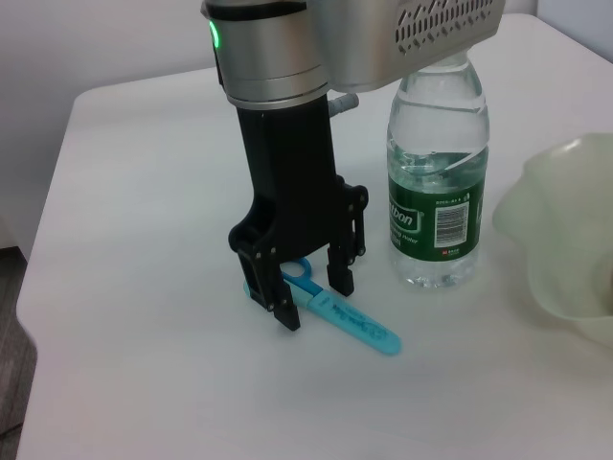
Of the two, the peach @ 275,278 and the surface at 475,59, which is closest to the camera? I can't spot any peach.
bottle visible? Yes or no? yes
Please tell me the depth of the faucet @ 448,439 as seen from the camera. I'd need a view that shows the faucet, and this one doesn't.
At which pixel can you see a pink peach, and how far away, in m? I'd need a view that shows the pink peach, and this one doesn't.
